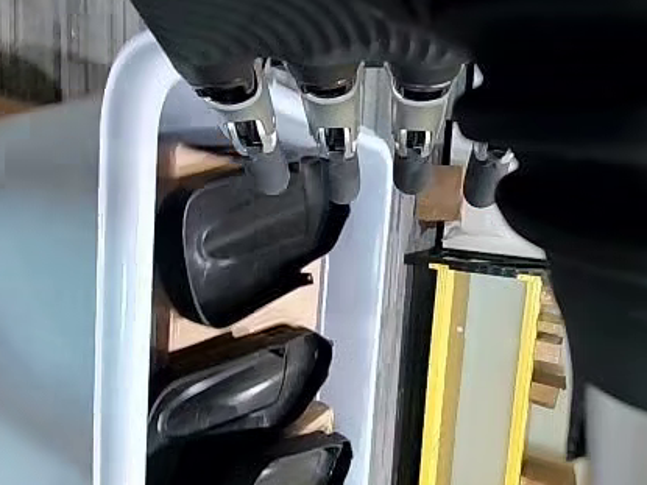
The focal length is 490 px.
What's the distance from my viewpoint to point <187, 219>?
~33.2 centimetres
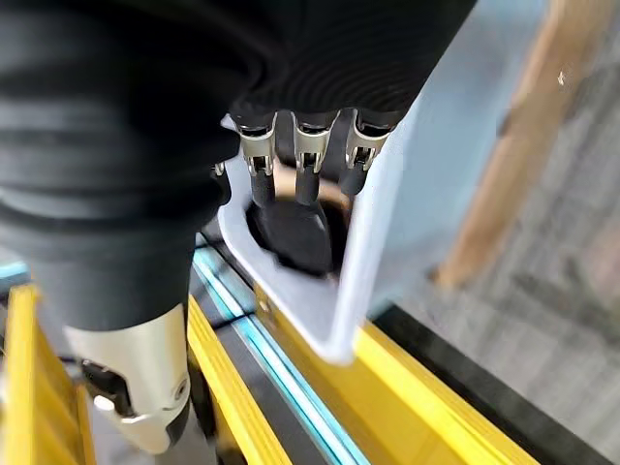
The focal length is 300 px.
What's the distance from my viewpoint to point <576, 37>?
~34.6 centimetres
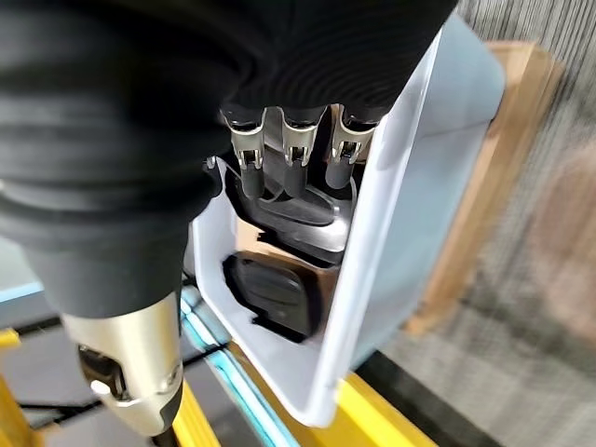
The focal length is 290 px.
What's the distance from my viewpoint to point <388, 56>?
~7.0 centimetres
